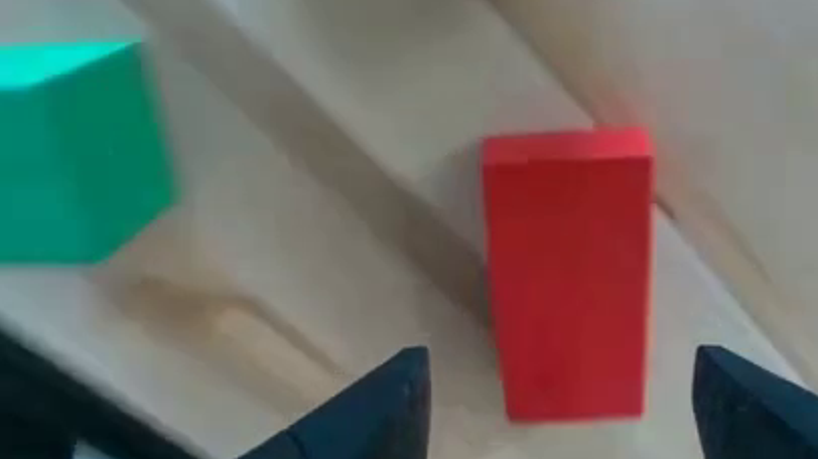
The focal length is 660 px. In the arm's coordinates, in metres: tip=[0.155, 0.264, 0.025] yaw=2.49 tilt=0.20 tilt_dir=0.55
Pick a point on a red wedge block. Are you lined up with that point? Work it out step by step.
Red wedge block: pixel (569, 178)
Spot straight below the gripper: (572, 301)
Gap right in the picture ≈ -0.002 m
Gap up in the picture ≈ 0.026 m
Picture right, in the arm's axes = (cos(yaw), sin(yaw)) = (cos(2.49), sin(2.49)) = (-0.795, 0.606)
Picture up, in the arm's axes = (-sin(yaw), cos(yaw)) = (-0.606, -0.795)
Move = gap right · picture right + gap up · picture up = -0.002 · (-0.795, 0.606) + 0.026 · (-0.606, -0.795) = (-0.014, -0.022) m
Target = tip + move = (0.155, 0.264) + (-0.014, -0.022) = (0.141, 0.242) m
Distance to move = √((-0.014)² + (-0.022)²) = 0.026 m
Lined up (within 0.02 m)? 0.026 ≥ 0.02, so no
